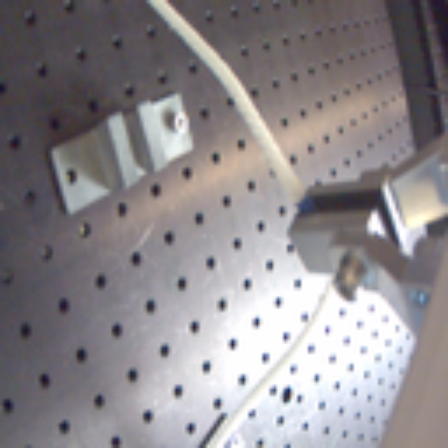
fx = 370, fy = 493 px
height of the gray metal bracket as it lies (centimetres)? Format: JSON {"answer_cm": 2.8}
